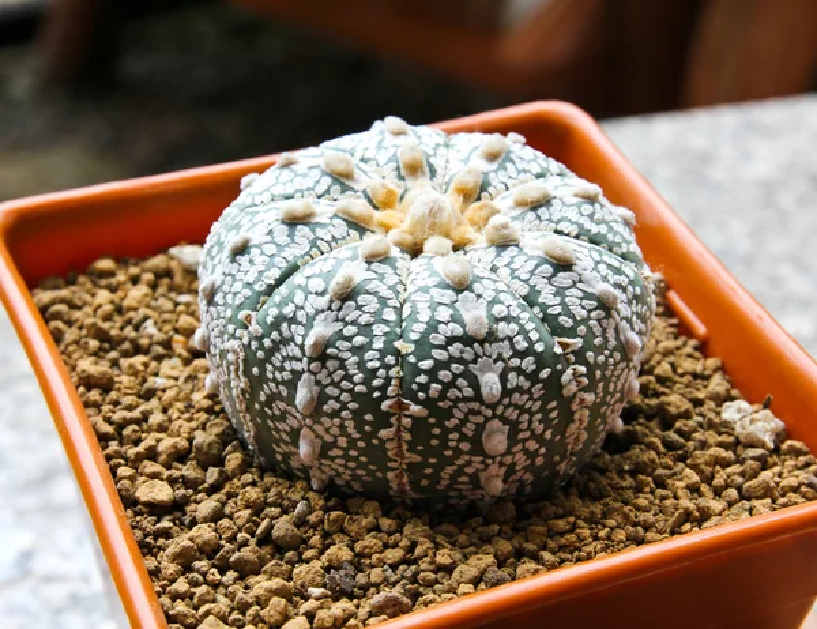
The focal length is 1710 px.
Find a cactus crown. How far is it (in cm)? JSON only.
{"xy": [425, 313], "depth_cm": 23.7}
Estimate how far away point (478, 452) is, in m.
0.24
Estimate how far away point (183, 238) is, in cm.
31.1
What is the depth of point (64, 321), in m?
0.29
